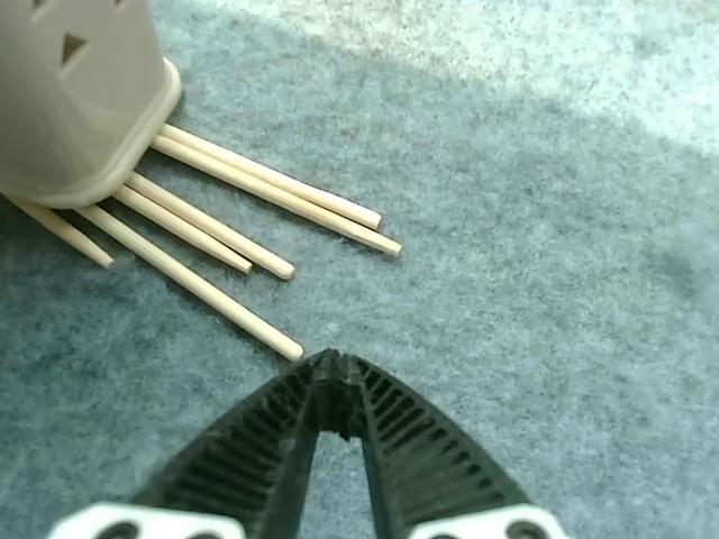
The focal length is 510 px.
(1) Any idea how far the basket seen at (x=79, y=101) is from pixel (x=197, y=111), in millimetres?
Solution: 57
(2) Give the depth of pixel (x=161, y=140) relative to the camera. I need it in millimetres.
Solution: 179
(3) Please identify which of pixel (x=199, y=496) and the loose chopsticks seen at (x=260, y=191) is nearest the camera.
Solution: pixel (x=199, y=496)
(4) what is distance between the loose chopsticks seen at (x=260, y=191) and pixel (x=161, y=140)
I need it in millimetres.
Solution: 39
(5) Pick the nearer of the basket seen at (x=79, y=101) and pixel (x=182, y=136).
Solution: basket seen at (x=79, y=101)
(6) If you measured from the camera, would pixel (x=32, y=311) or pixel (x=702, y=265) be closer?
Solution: pixel (x=32, y=311)
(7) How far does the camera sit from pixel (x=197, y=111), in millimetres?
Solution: 190
